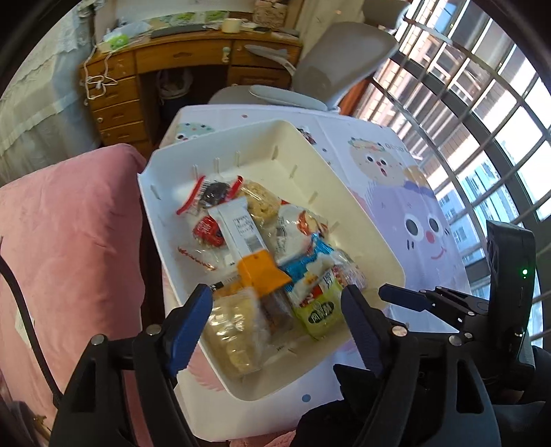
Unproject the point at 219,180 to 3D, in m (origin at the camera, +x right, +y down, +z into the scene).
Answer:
(-0.095, -0.092, 0.348)

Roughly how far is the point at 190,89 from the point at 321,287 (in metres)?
1.546

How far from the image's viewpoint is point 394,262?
247mm

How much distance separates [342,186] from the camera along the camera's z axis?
0.924 feet

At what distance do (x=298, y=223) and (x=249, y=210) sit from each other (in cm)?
7.4

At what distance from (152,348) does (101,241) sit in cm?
48.5

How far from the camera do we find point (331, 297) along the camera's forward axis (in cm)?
22.6

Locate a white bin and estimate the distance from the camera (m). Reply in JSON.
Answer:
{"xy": [375, 241], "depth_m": 0.265}

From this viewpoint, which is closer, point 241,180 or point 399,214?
point 241,180

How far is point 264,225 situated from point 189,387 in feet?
0.820

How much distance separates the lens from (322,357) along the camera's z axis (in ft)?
0.588

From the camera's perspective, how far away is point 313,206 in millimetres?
356

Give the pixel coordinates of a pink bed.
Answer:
(69,241)

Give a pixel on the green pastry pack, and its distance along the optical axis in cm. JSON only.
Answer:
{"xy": [320, 311], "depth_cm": 22.7}

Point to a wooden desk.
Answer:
[182, 55]

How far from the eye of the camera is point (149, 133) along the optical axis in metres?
1.083

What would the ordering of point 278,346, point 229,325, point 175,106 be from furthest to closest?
1. point 175,106
2. point 278,346
3. point 229,325

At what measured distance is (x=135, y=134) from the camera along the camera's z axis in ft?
3.343

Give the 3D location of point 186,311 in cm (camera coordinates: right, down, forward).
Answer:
(-4.2, 3.7, 9.0)

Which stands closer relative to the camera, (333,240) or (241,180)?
(241,180)

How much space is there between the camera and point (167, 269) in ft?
0.602
